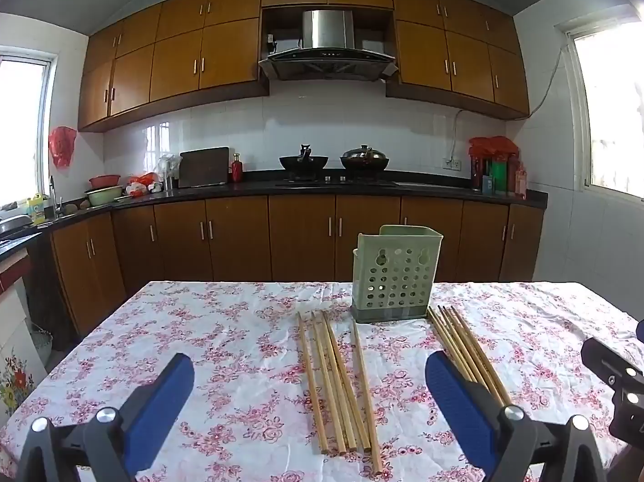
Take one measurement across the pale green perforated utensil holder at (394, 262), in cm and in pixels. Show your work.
True span ~ 15.7 cm
Edges: (395, 320), (398, 225)
Span in pixels = sqrt((398 - 395)**2 + (320 - 225)**2) = 95 px
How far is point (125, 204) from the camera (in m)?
1.53
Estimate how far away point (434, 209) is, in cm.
151.4
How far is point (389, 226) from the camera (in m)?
0.45
